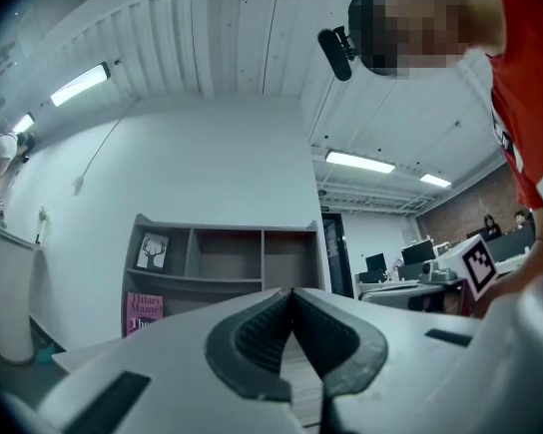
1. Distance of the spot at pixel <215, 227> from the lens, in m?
I'd say 0.643 m.
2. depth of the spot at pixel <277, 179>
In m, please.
Estimated at 0.951 m.
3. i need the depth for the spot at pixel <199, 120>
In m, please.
It's about 1.135 m away.
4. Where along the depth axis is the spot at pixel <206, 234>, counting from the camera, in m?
It's about 0.701 m away.
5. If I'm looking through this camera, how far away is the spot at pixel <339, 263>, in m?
3.372 m.
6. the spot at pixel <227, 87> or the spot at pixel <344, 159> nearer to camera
Pretty sure it's the spot at pixel <227, 87>.
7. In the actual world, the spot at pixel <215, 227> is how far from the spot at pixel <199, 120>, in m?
Just about 1.094 m.
